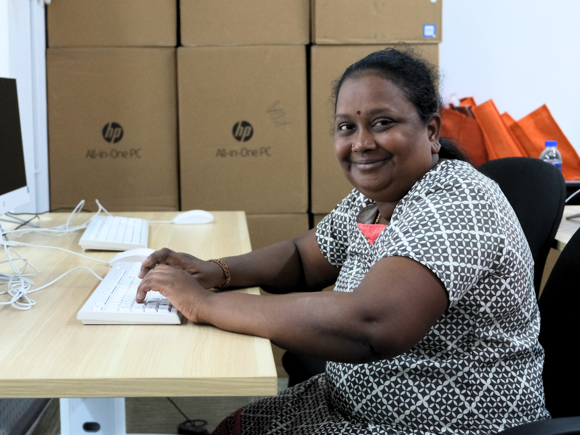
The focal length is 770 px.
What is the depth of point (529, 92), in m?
3.002
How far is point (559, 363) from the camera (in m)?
1.279
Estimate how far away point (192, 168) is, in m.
2.455
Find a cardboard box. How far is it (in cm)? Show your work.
Pixel: (243, 129)
Edges: (240, 47), (246, 211)
Size in the image = √((246 − 240)² + (211 − 47)²) = 164 px
Actual size ≈ 51.6 cm
Distance from the camera = focal length × actual size / size in the image = 770 × 51.6 / 164 = 242.3 cm
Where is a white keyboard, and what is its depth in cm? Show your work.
Pixel: (124, 301)
Edges: (88, 297), (180, 314)
Size in the image = √((180 − 88)² + (314 − 297)²) = 94 px
Actual size ≈ 14.3 cm
Distance from the camera = focal length × actual size / size in the image = 770 × 14.3 / 94 = 117.1 cm
